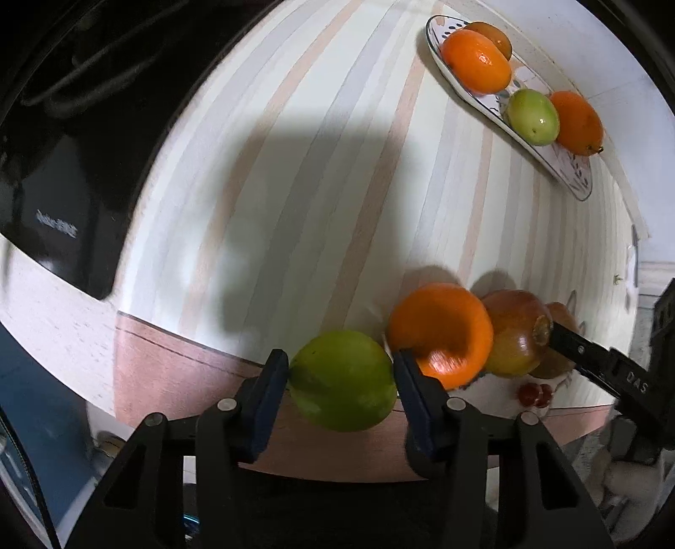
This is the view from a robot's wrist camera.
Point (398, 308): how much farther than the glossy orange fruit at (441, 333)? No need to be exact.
Approx. 0.02 m

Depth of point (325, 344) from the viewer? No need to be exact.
Approx. 0.11 m

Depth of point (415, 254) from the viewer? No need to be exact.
Approx. 0.16 m

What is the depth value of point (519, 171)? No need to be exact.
Approx. 0.19 m

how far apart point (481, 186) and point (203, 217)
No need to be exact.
Approx. 0.20 m

